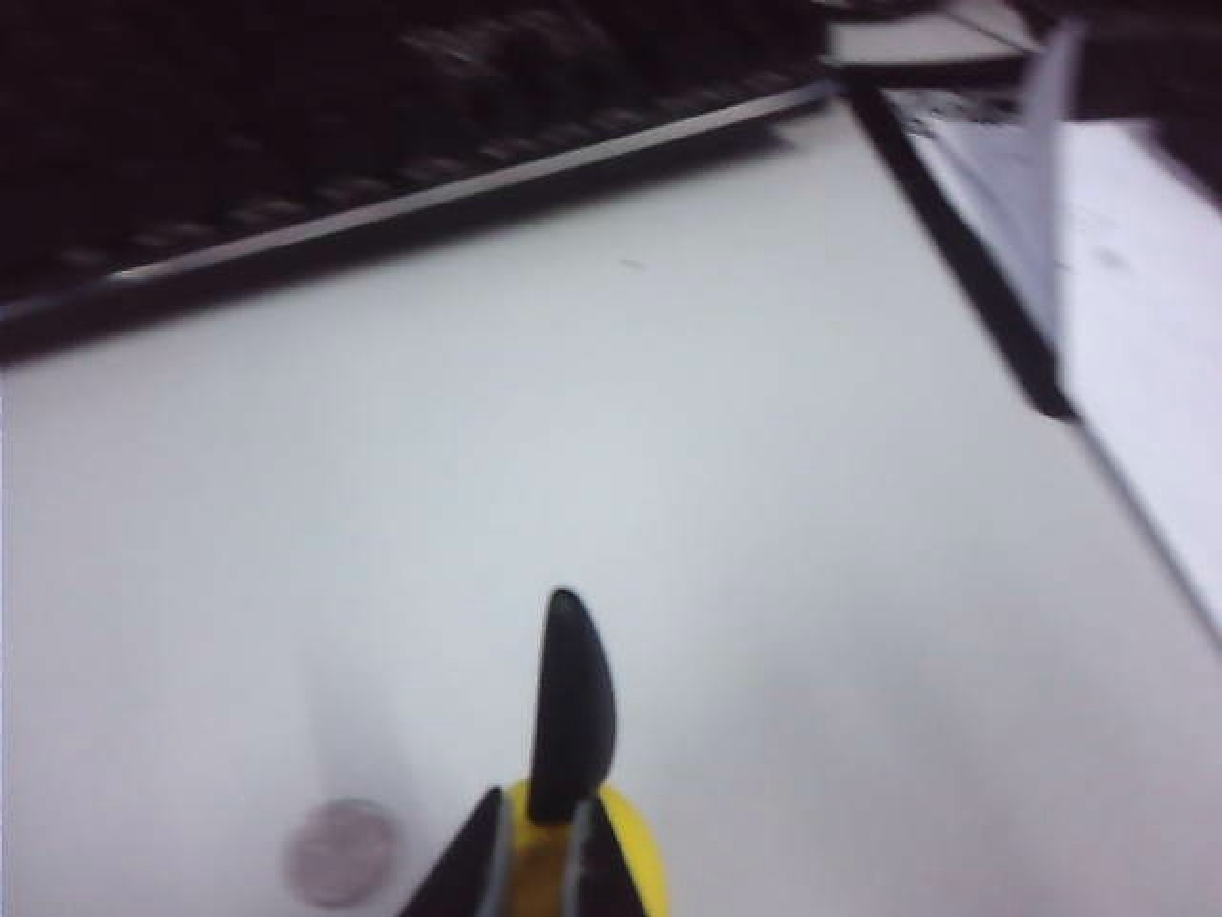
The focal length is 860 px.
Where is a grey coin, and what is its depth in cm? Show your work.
Location: (340, 851)
Opposite edges: (287, 853), (394, 853)
Size in the image = 394 - 287 = 107 px
Physical size ≈ 1.9 cm
Distance = focal length * physical size / size in the image = 860 * 1.9 / 107 = 15.3 cm
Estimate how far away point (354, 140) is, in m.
0.24
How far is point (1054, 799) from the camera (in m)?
0.19
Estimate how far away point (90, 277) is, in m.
0.21
